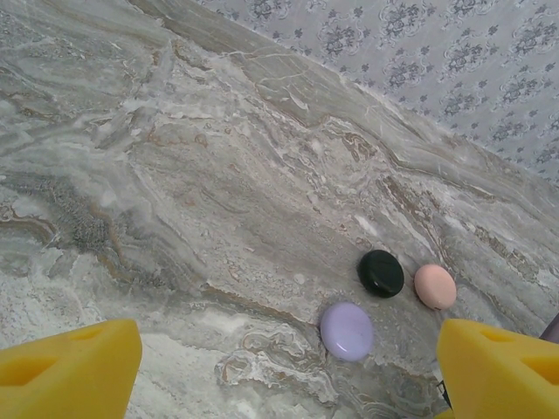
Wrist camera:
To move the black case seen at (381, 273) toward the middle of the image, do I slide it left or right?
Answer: Left
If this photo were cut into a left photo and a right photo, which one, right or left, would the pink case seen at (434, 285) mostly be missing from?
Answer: Left
